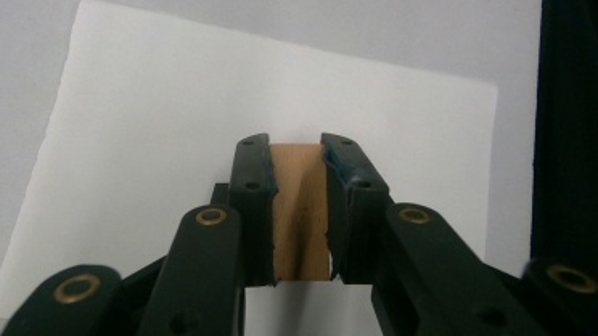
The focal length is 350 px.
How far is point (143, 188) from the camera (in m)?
0.111
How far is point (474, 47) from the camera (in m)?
0.126
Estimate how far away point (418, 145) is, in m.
0.119
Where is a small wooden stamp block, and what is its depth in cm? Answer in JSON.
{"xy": [299, 213], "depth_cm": 9.9}
